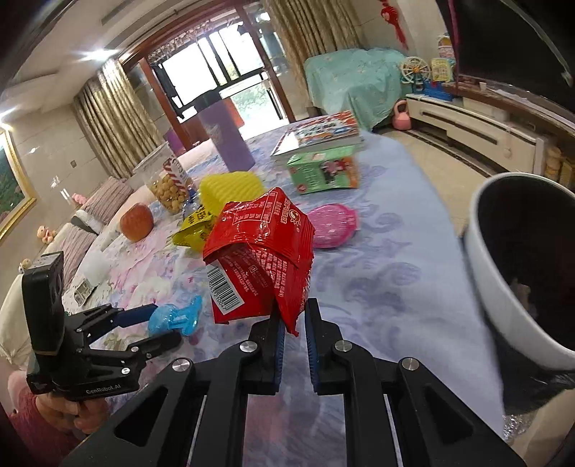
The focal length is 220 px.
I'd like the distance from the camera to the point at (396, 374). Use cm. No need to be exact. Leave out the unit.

6

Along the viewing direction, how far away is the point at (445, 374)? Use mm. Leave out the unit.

82

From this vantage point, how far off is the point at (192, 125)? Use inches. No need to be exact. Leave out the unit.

110

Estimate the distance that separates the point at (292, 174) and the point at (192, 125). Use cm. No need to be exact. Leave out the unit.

347

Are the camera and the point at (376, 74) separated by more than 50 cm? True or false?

true

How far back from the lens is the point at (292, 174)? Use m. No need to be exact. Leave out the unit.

0.25

